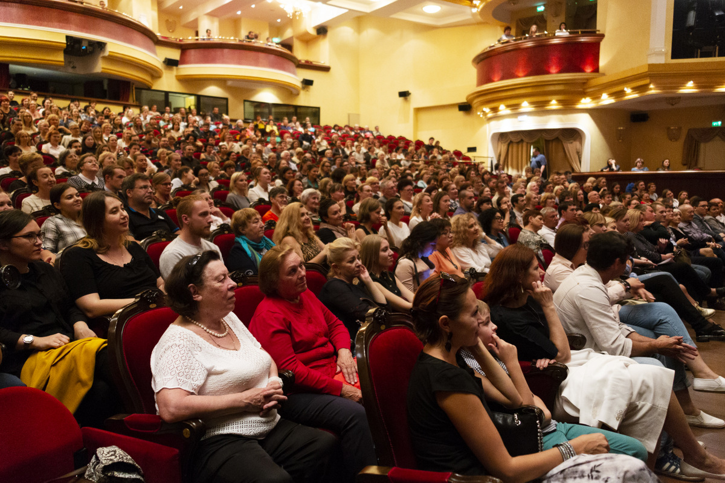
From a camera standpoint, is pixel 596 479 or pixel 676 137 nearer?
pixel 596 479

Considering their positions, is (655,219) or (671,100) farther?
(671,100)

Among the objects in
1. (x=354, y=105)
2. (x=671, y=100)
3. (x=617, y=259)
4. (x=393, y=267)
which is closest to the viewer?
(x=617, y=259)

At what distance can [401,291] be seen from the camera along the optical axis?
8.23 ft

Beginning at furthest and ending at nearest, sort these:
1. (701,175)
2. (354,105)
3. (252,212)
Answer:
(354,105)
(701,175)
(252,212)

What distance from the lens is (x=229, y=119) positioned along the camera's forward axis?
1241cm

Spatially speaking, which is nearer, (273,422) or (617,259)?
(273,422)

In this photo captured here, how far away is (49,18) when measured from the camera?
9.78 m

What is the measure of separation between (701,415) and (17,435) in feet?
7.49

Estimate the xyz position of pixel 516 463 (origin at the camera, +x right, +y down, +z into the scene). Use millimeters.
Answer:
(325, 470, 1092)

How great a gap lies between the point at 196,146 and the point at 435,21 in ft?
30.1

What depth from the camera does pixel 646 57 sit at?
893 centimetres

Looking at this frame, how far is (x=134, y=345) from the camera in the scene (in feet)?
4.48

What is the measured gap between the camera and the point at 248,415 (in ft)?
4.32

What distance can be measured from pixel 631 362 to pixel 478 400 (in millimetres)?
852

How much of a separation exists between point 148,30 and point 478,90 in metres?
7.57

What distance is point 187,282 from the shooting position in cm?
135

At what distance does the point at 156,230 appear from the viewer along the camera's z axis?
272 centimetres

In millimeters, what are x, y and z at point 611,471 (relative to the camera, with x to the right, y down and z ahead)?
(537, 497, 1117)

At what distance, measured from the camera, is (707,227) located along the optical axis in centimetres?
477

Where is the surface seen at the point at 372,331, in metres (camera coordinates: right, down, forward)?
(0.03, 0.23, 1.31)

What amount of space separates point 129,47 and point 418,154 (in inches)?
259

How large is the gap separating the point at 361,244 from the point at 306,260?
15.2 inches
